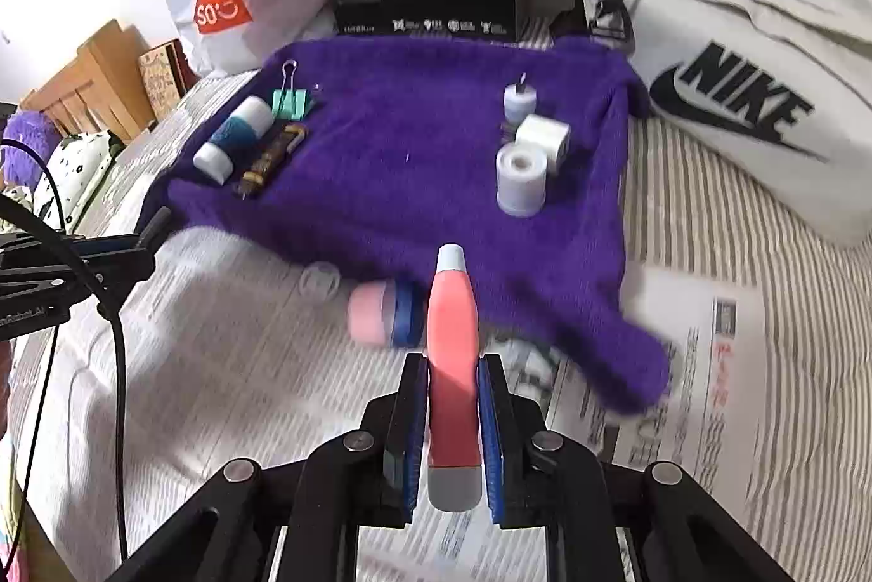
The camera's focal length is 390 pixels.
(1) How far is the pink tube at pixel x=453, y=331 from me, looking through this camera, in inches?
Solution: Somewhere near 4.8 inches.
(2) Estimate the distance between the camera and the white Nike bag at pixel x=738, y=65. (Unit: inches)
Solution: It's roughly 6.9 inches from the lens.
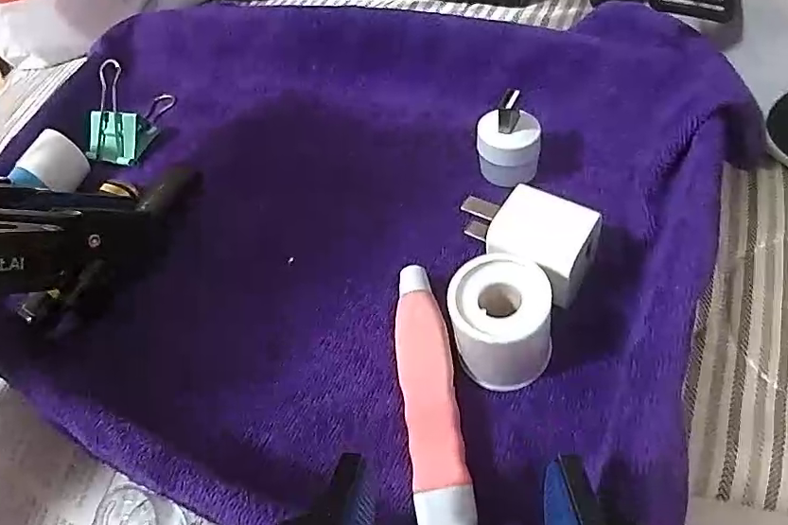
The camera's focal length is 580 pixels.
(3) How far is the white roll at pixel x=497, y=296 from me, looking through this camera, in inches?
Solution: Somewhere near 6.5 inches.
